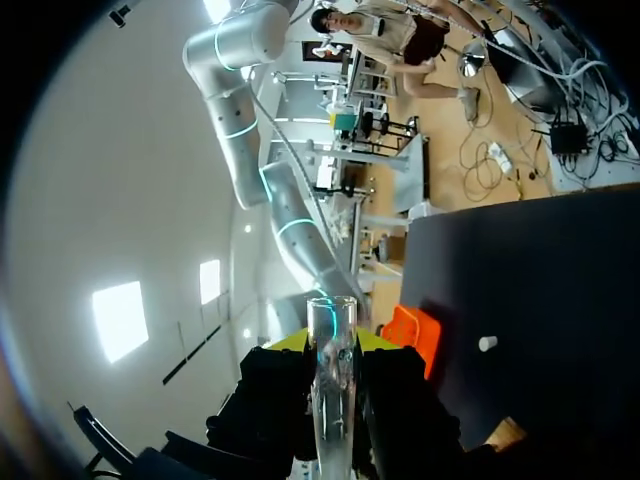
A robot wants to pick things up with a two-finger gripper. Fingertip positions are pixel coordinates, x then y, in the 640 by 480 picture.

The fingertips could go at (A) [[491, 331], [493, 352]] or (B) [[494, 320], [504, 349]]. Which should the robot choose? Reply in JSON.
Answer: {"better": "A", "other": "slips"}

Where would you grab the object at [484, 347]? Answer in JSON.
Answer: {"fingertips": [[490, 329], [492, 355]]}

